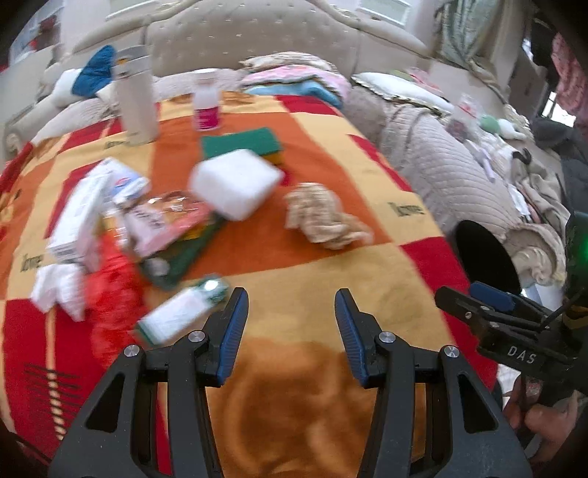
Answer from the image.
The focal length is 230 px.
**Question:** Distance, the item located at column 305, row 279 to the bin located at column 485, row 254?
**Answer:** Straight-line distance, the item located at column 305, row 279 to the bin located at column 485, row 254: 414 millimeters.

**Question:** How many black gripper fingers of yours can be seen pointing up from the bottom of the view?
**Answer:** There are two black gripper fingers.

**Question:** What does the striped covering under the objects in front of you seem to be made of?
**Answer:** Woven fabric

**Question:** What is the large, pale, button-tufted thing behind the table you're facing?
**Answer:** A sofa

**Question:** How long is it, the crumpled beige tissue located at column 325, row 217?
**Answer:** The span of the crumpled beige tissue located at column 325, row 217 along its longest direction is 97 millimeters.

